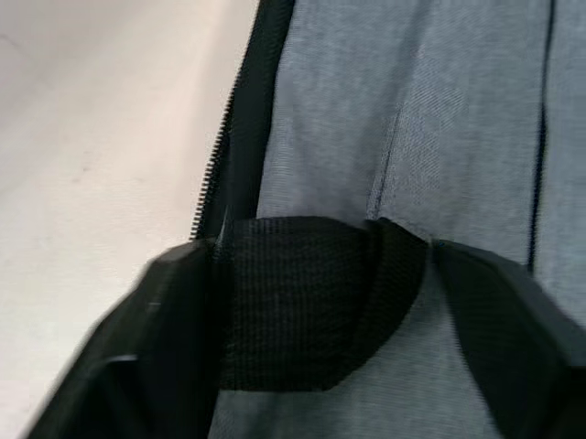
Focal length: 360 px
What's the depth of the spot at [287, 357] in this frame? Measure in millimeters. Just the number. 85
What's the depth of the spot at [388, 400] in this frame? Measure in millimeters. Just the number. 94
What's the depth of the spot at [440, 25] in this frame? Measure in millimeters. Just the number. 118
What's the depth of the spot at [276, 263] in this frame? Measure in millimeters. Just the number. 89
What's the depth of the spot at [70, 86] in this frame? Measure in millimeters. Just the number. 124
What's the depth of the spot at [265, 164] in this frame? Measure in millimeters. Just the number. 105
